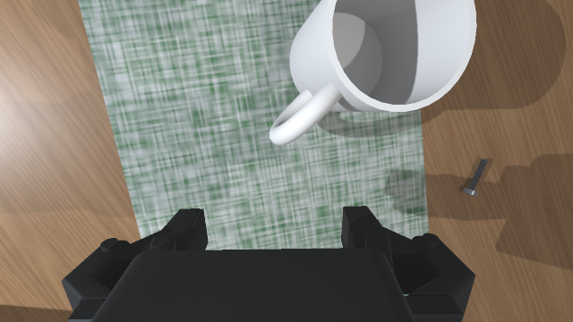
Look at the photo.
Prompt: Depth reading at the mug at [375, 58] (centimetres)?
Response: 20.0

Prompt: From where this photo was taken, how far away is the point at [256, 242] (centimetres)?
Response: 21.2

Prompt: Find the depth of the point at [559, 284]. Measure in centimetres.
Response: 26.4

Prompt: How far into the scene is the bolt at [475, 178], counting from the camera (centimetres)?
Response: 22.6

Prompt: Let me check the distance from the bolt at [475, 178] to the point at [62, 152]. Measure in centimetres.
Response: 28.6

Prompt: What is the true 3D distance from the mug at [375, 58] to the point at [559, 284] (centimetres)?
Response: 26.4

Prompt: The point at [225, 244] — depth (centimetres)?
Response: 20.8

